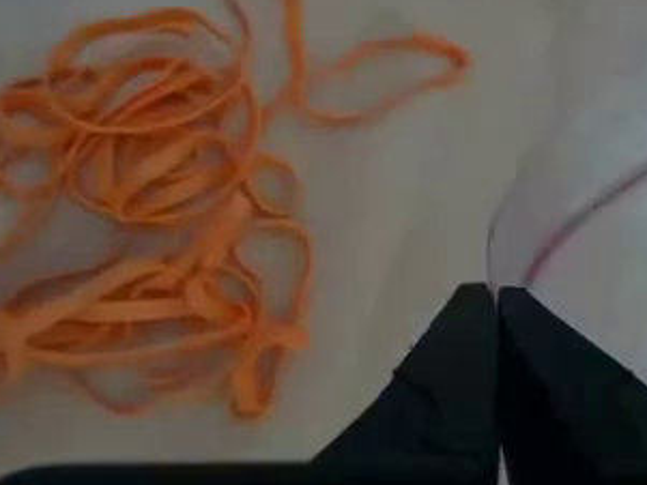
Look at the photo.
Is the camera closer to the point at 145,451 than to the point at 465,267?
Yes.
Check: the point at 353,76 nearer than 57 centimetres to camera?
Yes.
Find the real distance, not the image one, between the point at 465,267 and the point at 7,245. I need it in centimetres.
17.0 centimetres.
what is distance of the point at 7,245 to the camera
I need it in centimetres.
23.8 centimetres.
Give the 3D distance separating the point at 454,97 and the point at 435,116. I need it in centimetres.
1.4 centimetres.
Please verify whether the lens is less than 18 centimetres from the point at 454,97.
No.
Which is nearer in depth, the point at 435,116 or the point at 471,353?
The point at 471,353.
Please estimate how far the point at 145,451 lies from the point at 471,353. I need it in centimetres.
19.9 centimetres.
